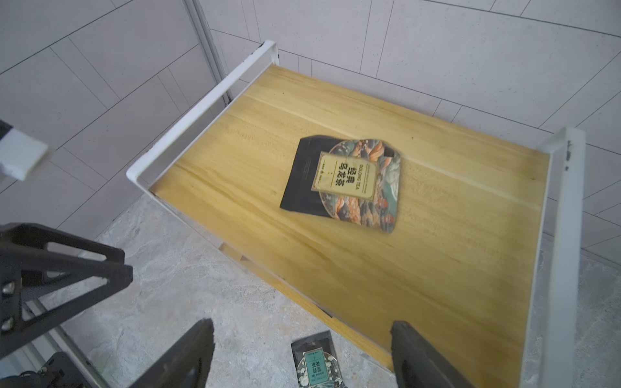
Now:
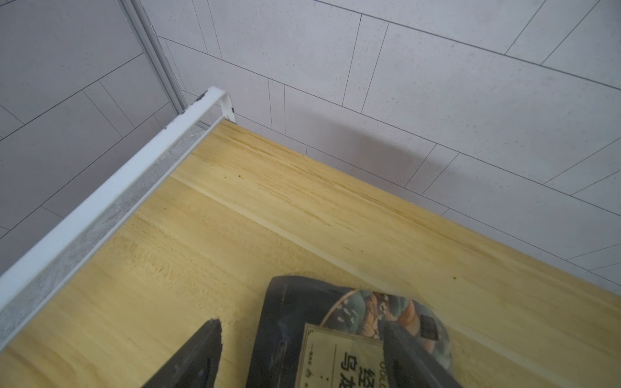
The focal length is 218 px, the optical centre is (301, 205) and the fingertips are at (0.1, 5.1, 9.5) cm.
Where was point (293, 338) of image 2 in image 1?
[314, 158]
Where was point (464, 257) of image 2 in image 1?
[421, 128]
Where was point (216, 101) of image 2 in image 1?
[270, 47]
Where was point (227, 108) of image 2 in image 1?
[275, 55]
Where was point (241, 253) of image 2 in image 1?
[285, 128]
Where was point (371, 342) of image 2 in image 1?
[356, 158]
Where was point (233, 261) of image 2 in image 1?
[281, 131]
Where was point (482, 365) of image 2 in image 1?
[420, 173]
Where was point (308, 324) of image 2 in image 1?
[322, 152]
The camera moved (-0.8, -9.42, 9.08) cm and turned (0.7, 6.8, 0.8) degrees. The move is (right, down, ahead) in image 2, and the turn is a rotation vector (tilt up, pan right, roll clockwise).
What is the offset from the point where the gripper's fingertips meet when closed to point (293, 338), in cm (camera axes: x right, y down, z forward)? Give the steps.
Match in image 1: (314, 158)
Lens distortion: small, but non-square pixels can throw off triangulation
Depth by eye ≈ 10.0 cm
Right of the camera ≈ -0.3 cm
Down from the camera ≈ 5.7 cm
From the fingertips = (right, down, depth) - fingertips = (-0.3, 5.7, 10.0) - (0.1, 5.1, 9.5) = (-0.4, 0.6, 0.5) cm
Between the fingers? yes
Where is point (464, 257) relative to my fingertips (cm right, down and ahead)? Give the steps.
Match in image 1: (421, 128)
Lens distortion: small, but non-square pixels can throw off triangulation
Depth by eye ≈ 12.6 cm
Right of the camera ≈ 9.5 cm
Down from the camera ≈ 2.8 cm
From the fingertips = (right, down, depth) - fingertips = (9.5, 2.8, 12.6) - (0.1, 5.1, 9.5) = (9.4, -2.3, 3.1) cm
Between the fingers? no
